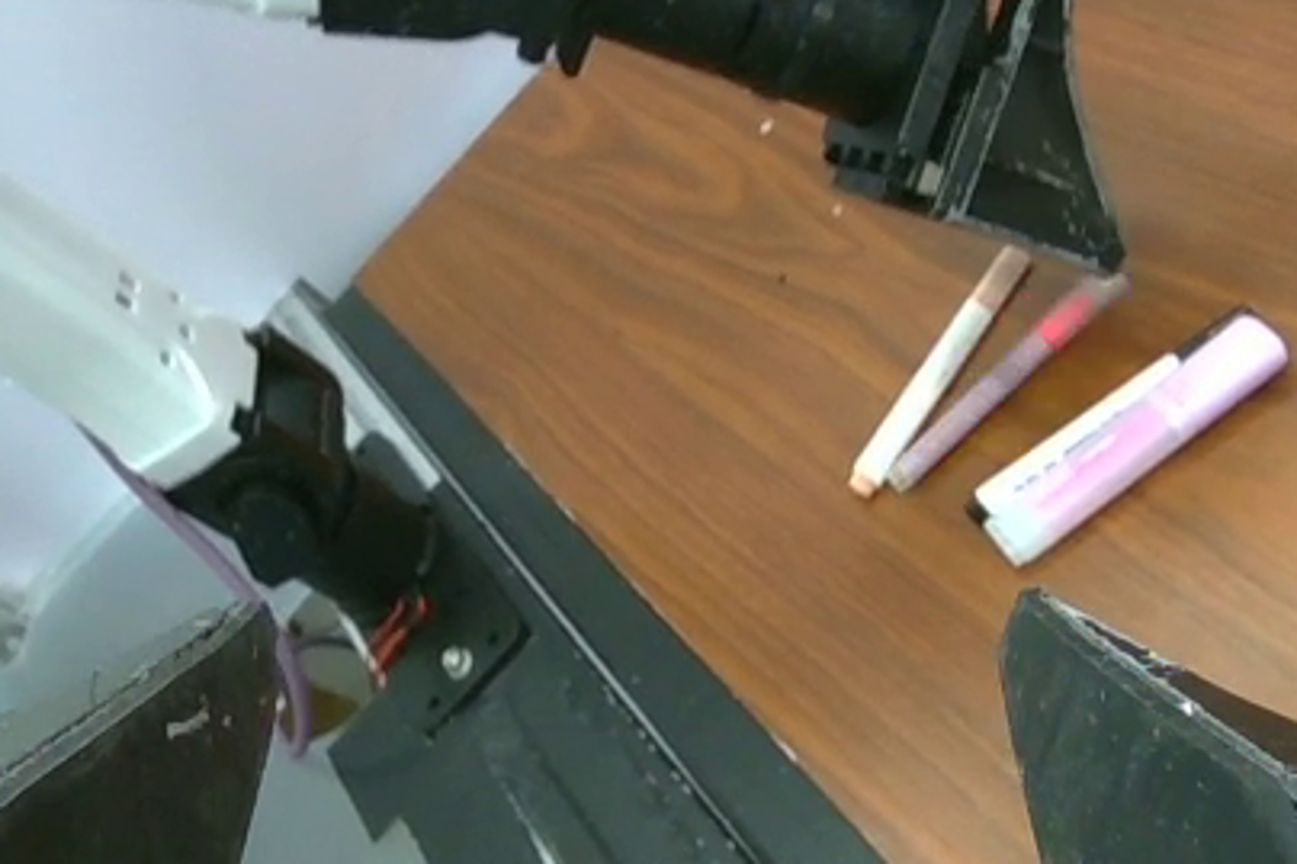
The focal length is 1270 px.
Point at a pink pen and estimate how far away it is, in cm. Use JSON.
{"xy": [1231, 358], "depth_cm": 43.0}
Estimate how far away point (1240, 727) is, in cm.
10.0
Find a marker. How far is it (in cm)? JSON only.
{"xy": [1086, 300], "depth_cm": 48.9}
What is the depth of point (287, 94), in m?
0.781
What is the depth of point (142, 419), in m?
0.496
